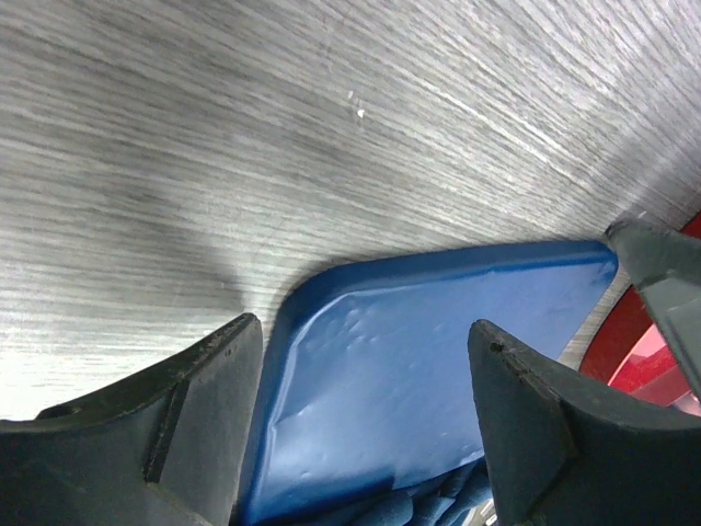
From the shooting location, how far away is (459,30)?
0.411 ft

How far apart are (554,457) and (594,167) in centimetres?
15.1

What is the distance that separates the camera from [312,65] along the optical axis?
0.114 metres

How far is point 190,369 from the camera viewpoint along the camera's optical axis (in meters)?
0.097

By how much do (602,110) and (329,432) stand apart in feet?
0.556

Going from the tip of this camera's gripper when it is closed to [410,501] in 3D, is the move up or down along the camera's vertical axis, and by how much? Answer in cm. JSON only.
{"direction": "down", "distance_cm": 12.0}

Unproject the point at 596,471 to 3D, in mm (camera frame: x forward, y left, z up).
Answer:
(63, -34, -29)

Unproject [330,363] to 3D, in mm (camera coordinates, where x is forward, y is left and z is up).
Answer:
(174, 7, -37)

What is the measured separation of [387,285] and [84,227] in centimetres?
9.0

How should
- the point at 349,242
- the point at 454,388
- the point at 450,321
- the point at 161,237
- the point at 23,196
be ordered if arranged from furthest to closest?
the point at 454,388 > the point at 450,321 > the point at 349,242 > the point at 161,237 > the point at 23,196

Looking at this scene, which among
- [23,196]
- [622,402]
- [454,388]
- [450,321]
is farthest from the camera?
[454,388]

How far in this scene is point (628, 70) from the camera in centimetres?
16.4

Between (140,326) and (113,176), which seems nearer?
(113,176)

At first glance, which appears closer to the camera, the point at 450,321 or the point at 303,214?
the point at 303,214

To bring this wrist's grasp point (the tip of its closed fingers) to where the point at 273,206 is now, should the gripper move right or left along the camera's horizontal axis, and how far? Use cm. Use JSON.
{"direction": "left", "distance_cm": 2.6}

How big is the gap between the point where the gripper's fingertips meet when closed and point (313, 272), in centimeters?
2.4

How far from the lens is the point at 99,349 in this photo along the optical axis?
0.138 meters

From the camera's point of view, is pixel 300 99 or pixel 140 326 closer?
pixel 300 99

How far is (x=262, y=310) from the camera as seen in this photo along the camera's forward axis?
6.22 inches

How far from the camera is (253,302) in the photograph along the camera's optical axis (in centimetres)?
15.4

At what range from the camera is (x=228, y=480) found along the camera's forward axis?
0.114 meters

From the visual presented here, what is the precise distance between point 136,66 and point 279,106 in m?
0.032

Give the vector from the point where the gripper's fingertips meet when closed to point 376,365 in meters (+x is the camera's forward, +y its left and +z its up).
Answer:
(0.041, -0.006, -0.022)

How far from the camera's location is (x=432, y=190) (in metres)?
0.158

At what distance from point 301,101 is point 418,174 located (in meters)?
0.049

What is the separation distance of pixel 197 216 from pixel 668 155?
211 millimetres

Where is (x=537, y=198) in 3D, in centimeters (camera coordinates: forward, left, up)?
(18.7, -7.5, 2.6)
